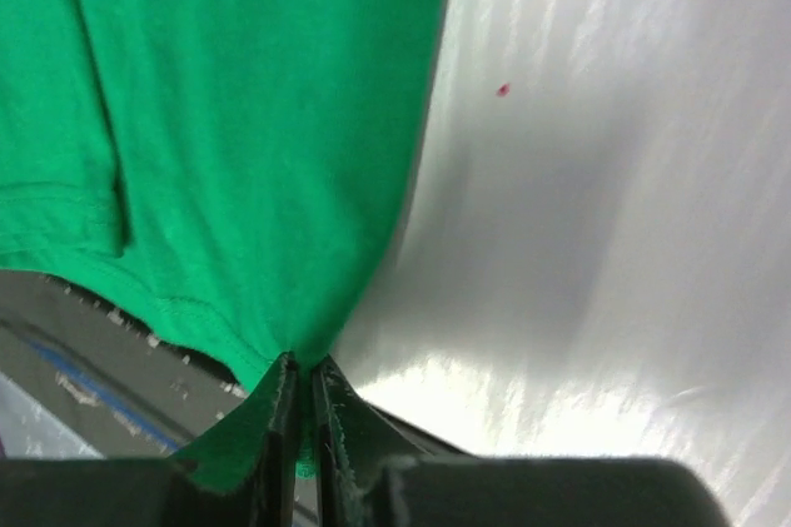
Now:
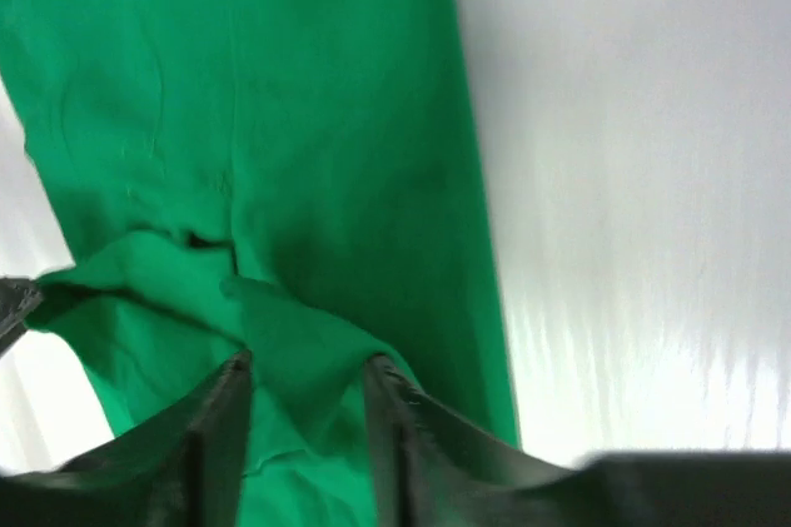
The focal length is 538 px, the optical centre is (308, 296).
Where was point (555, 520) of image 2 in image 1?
on the gripper
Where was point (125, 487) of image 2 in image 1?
on the gripper
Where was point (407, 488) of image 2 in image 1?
on the gripper
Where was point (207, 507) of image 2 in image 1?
on the gripper
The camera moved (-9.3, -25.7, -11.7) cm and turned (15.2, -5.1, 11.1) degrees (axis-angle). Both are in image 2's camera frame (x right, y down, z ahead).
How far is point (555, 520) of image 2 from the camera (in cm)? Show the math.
Match in image 1: it moves with the camera, so can't triangulate
Estimated depth ≈ 3.9 cm
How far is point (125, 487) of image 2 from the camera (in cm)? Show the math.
Match in image 1: it moves with the camera, so can't triangulate
Estimated depth ≈ 5.6 cm
